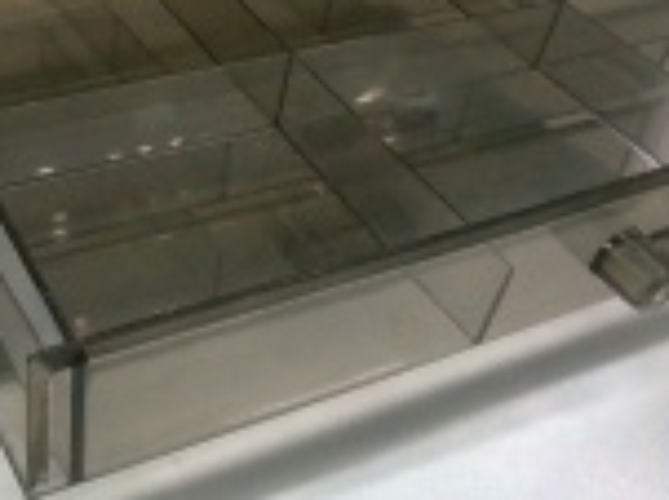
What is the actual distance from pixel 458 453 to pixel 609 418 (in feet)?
0.138

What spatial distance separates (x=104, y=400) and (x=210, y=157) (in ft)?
0.345

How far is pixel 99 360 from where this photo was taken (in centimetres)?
11.6

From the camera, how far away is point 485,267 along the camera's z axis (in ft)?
0.501

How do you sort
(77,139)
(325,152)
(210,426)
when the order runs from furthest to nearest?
(325,152) > (77,139) > (210,426)

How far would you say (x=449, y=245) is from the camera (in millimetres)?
145

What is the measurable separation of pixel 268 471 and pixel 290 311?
98mm

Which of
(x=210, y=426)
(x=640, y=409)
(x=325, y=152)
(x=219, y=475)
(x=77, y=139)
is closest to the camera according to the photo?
(x=210, y=426)

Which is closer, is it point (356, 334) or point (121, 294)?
point (356, 334)

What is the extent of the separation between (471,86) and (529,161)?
0.034 metres

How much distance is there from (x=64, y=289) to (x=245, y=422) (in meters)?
0.086

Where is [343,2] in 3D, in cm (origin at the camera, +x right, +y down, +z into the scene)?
(0.1, -5.4, 21.7)

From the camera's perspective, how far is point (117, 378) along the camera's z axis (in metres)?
0.120

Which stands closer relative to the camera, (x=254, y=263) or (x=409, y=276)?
(x=409, y=276)

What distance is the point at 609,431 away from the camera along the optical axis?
0.250 metres

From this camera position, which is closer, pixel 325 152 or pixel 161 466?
pixel 161 466

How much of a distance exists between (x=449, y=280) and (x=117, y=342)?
0.055 metres

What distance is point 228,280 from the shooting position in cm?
24.3

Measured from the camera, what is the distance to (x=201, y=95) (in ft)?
0.681

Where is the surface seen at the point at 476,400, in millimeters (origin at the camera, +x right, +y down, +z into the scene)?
(33, 37, 249)

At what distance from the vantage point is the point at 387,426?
0.237 meters

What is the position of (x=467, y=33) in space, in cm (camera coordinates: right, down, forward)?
(3.0, -5.2, 24.3)

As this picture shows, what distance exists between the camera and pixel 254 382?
138mm
